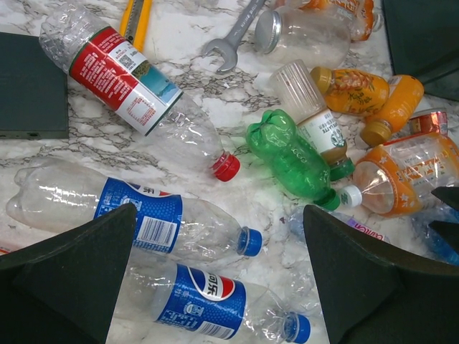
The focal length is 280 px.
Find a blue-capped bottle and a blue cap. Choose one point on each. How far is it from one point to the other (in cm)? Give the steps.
Blue-capped bottle: at (62, 193), depth ≈ 22.6 cm
Blue cap: at (251, 239), depth ≈ 30.2 cm
Difference in the image plane ≈ 16.7 cm
Depth difference = 30.2 - 22.6 = 7.6 cm
Straight-line distance = √(difference in the image plane² + depth difference²) = √(16.7² + 7.6²) = 18.3 cm
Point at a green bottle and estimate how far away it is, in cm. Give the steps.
Location: (294, 161)
Edges: (279, 179), (313, 148)
Span in the image = √((313 - 279)² + (179 - 148)²) = 46 px
Actual span ≈ 5.5 cm
Depth = focal length × actual span / span in the image = 280 × 5.5 / 46 = 33.5 cm
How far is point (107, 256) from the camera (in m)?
0.12
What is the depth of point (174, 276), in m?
0.25
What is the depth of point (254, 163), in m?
0.37
